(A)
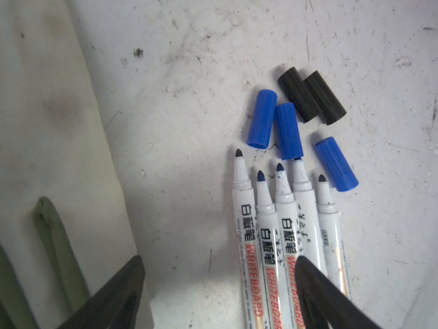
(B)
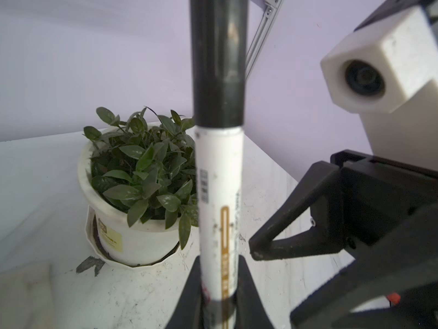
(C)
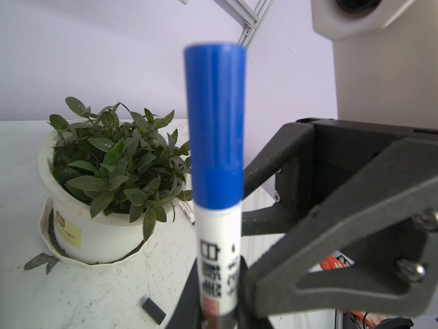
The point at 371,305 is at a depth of 71 millimetres.
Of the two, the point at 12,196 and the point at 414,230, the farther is the point at 12,196.
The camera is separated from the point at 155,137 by 206 millimetres.
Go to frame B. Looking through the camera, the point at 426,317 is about 86 millimetres away.
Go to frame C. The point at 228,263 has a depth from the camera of 55 millimetres.
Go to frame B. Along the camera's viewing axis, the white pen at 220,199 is 47 millimetres out.
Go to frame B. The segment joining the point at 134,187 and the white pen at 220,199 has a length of 141 millimetres.
